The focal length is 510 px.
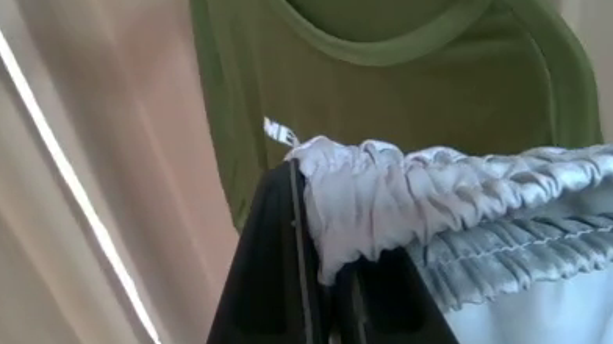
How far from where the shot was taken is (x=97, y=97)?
0.608 m

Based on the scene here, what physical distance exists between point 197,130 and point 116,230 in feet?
0.622

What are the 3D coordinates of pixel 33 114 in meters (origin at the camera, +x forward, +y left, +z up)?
(0.592, 0.331, 0.070)

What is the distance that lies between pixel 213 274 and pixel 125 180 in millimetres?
220

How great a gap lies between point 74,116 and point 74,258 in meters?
0.222

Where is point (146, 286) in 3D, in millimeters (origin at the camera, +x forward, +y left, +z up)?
(766, 251, -179)

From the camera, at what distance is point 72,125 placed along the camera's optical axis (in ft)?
2.013

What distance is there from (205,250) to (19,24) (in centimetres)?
40.0

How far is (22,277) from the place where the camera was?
0.684 meters

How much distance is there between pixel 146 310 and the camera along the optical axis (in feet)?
2.584

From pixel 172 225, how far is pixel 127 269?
0.101 metres

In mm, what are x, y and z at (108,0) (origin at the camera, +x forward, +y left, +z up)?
(563, 224, 193)

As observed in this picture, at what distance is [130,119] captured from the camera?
0.634m

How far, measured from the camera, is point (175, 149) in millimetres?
676

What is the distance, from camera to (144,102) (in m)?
0.632

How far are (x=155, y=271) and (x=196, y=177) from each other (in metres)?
0.171

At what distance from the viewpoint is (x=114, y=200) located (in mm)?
681

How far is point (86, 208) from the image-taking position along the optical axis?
67.2 centimetres
